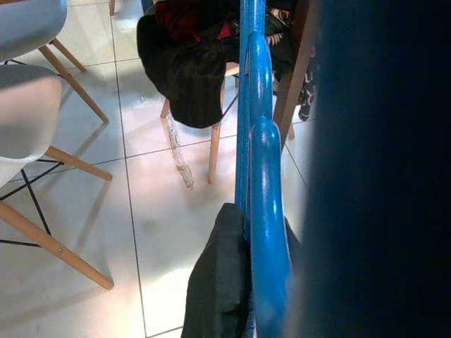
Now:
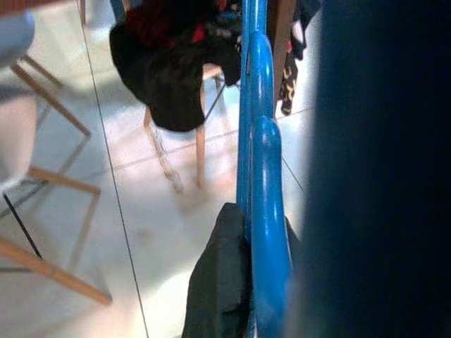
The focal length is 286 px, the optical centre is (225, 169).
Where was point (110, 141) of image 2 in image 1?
[127, 129]
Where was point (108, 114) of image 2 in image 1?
[127, 103]
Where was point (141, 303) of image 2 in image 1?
[141, 292]
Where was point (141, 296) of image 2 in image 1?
[142, 285]
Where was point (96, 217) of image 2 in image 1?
[106, 203]
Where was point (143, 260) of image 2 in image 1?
[147, 250]
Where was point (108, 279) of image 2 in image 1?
[111, 264]
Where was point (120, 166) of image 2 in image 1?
[133, 155]
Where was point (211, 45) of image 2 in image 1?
[236, 44]
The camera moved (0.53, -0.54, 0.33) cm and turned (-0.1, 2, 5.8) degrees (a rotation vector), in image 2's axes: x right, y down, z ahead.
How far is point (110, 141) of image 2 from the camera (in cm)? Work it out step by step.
In image 1: (127, 129)
Lens distortion: small
Corrected for the turn = (127, 129) rotated by (0.1, -2, -5.8) degrees = (112, 139)
Shift in x = 112 − 110 = 2 px, too small to triangulate
Estimated depth ≈ 108.8 cm
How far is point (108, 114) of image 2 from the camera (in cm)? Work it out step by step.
In image 1: (127, 103)
Lens distortion: small
Corrected for the turn = (127, 103) rotated by (0.1, -2, -5.8) degrees = (109, 112)
Shift in y = 112 − 114 = -2 px, too small to triangulate
Estimated depth ≈ 116.4 cm
